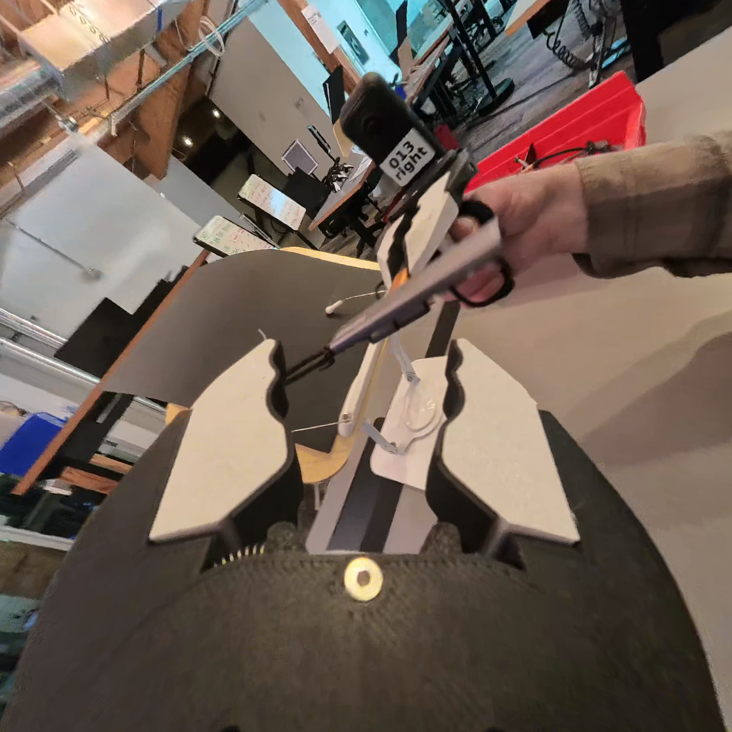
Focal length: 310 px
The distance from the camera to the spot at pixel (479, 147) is 2.9 meters.
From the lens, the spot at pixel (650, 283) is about 0.4 meters away.
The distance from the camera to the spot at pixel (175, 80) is 4.5 meters.
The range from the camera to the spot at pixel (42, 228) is 3.3 meters.
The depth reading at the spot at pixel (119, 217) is 3.8 meters.
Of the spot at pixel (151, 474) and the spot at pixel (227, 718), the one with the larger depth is the spot at pixel (151, 474).
